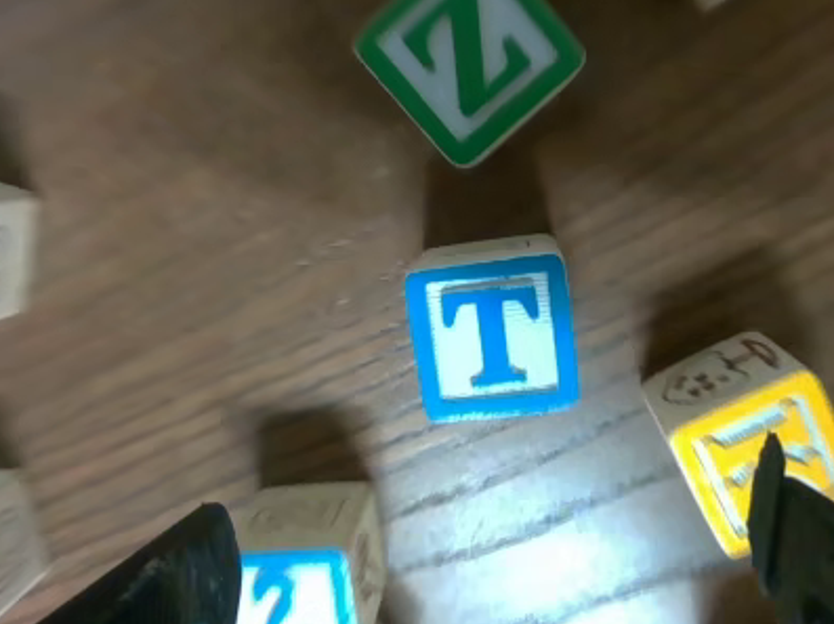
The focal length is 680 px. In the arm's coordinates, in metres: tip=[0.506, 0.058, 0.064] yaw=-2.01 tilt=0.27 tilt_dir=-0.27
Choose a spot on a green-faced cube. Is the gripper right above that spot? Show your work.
Green-faced cube: pixel (473, 53)
Where the gripper would land: (497, 403)
Offset right in the picture ≈ -0.004 m
Offset up in the picture ≈ 0.073 m
Picture right, in the arm's axes = (cos(yaw), sin(yaw)) = (cos(-2.01), sin(-2.01)) = (-0.425, -0.905)
Picture up, in the arm's axes = (-sin(yaw), cos(yaw)) = (0.905, -0.425)
Move = offset right × picture right + offset up × picture up = -0.004 × (-0.425, -0.905) + 0.073 × (0.905, -0.425) = (0.068, -0.027) m
New position = tip + move = (0.506, 0.058) + (0.068, -0.027) = (0.574, 0.031) m
Distance to move = √(0.068² + (-0.027)²) = 0.073 m
Lined up (within 0.02 m)? 0.073 ≥ 0.02, so no
